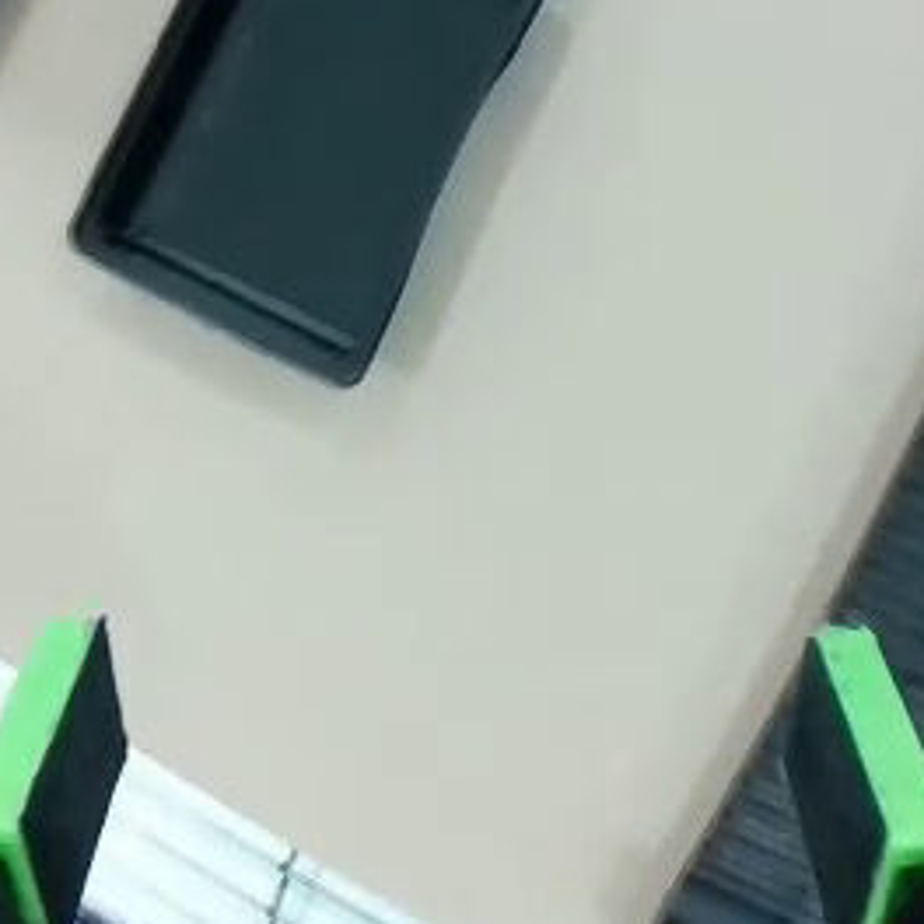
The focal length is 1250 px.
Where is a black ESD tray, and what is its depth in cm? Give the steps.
Pixel: (348, 26)
Edges: (164, 36), (446, 169)
Size in the image = sqrt((446 - 164)^2 + (169 - 36)^2) = 312 px
Real size ≈ 12.8 cm
Depth = focal length * real size / size in the image = 1250 * 12.8 / 312 = 51.3 cm
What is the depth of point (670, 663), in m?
0.47
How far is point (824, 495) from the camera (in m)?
0.46
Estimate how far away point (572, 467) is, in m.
0.48
